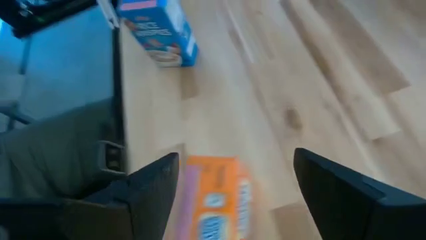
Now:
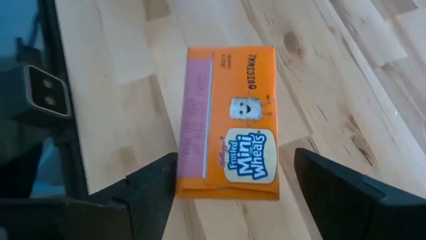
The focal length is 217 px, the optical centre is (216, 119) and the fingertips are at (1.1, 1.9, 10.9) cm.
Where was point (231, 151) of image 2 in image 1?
[203, 226]
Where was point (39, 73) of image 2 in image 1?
[110, 146]
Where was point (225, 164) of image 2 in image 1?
[199, 233]
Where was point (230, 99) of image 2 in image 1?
[207, 193]
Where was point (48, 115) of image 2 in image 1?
[112, 174]
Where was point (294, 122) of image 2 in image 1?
[288, 188]
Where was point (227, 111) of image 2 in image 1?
[204, 201]
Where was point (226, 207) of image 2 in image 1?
out of view
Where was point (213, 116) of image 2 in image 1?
[193, 203]
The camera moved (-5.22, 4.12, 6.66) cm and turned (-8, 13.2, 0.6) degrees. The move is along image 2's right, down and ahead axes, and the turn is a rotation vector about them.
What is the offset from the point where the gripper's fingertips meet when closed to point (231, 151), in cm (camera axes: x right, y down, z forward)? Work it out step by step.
Same point in image 1: (203, 226)
Lens distortion: small
Without the rotation = (203, 226) rotated by (8, -13.2, -0.6) degrees = (154, 194)
Disparity in x = 154 - 231 = -77 px
Pixels from centre = 154 - 216 = -62 px
Depth = (focal length * move right - pixels from centre * move ahead) / disparity = (217 * (-5.22) - (-62) * 6.66) / (-77) = (-1132.74 - (-412.92)) / (-77) = -719.82 / (-77) = 9.3 cm
Right of the camera = (x - centre x) * depth / focal length = (231 - 216) * 9.3 / 217 = 0.6 cm
Down from the camera = (y - centre y) * depth / focal length = (151 - 119) * 9.3 / 217 = 1.4 cm
From the fingertips = (right, down, depth) - fingertips = (0.6, 1.4, 9.3) - (1.1, 1.9, 10.9) = (-0.5, -0.5, -1.6) cm
Between the fingers? maybe
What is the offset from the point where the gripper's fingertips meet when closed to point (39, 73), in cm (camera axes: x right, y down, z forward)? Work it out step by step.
Same point in image 1: (110, 146)
Lens distortion: small
Without the rotation = (110, 146) rotated by (8, -13.2, -0.6) degrees = (40, 119)
Disparity in y = 119 - 73 = 46 px
Pixels from centre = 119 - 119 = 0 px
Depth = (focal length * move down - pixels from centre * move ahead) / disparity = (217 * 4.12 - 0 * 6.66) / 46 = (894.04 - 0) / 46 = 894.04 / 46 = 19.4 cm
Right of the camera: about -16.1 cm
Down from the camera: about -4.2 cm
From the fingertips = (right, down, depth) - fingertips = (-16.1, -4.2, 19.4) - (1.1, 1.9, 10.9) = (-17.2, -6.1, 8.5) cm
Between the fingers? no
